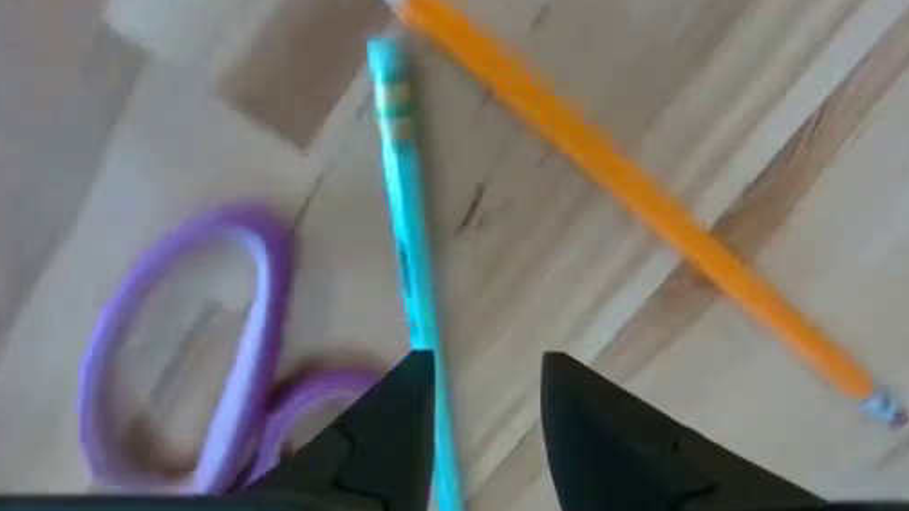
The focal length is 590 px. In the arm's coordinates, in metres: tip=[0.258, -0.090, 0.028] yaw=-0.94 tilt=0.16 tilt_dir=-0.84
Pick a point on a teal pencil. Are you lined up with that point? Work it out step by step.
Teal pencil: pixel (409, 286)
Spot straight below the gripper: (464, 317)
Gap right in the image ~ -0.013 m
Gap up in the image ~ 0.009 m
Image right, in the arm's axes = (cos(yaw), sin(yaw)) = (cos(-0.94), sin(-0.94)) = (0.590, -0.808)
Image up, in the arm's axes = (-sin(yaw), cos(yaw)) = (0.808, 0.590)
Move = gap right * image right + gap up * image up = -0.013 * (0.590, -0.808) + 0.009 * (0.808, 0.590) = (0.000, 0.016) m
New position = tip + move = (0.258, -0.090) + (0.000, 0.016) = (0.258, -0.074) m
Length of the move = sqrt(0.000**2 + 0.016**2) = 0.016 m
Lined up (within 0.02 m)? 0.016 < 0.02, so yes
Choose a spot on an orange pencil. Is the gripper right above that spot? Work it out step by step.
Orange pencil: pixel (629, 181)
Spot straight below the gripper: (464, 317)
Gap right in the image ~ 0.037 m
Gap up in the image ~ 0.032 m
Image right, in the arm's axes = (cos(yaw), sin(yaw)) = (cos(-0.94), sin(-0.94)) = (0.590, -0.808)
Image up, in the arm's axes = (-sin(yaw), cos(yaw)) = (0.808, 0.590)
Move = gap right * image right + gap up * image up = 0.037 * (0.590, -0.808) + 0.032 * (0.808, 0.590) = (0.048, -0.011) m
New position = tip + move = (0.258, -0.090) + (0.048, -0.011) = (0.306, -0.101) m
Length of the move = sqrt(0.048**2 + (-0.011)**2) = 0.049 m
Lined up (within 0.02 m)? 0.049 >= 0.02, so no
